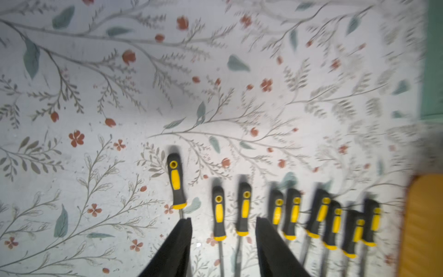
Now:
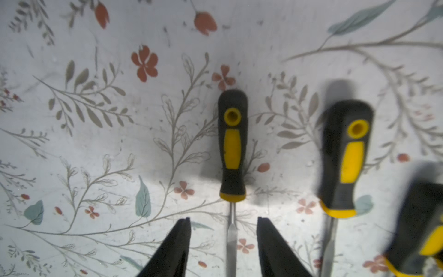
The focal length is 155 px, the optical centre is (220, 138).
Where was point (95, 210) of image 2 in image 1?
[15, 240]
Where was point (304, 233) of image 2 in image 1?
[170, 227]
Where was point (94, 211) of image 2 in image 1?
[14, 241]
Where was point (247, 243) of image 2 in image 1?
[138, 242]
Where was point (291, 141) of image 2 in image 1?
[156, 173]
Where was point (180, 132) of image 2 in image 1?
[94, 173]
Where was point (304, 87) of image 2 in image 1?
[157, 148]
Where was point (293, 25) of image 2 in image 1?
[149, 124]
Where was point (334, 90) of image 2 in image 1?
[171, 149]
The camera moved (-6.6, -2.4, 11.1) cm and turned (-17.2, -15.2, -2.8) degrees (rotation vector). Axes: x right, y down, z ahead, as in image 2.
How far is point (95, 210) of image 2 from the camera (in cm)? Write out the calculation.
Match in image 1: (15, 240)
Lens distortion: small, but non-square pixels can throw off triangulation
Depth by eye ≈ 12.5 cm
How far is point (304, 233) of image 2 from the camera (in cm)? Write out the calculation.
Match in image 1: (170, 227)
Lens distortion: small, but non-square pixels can throw off triangulation
Depth by eye ≈ 10.4 cm
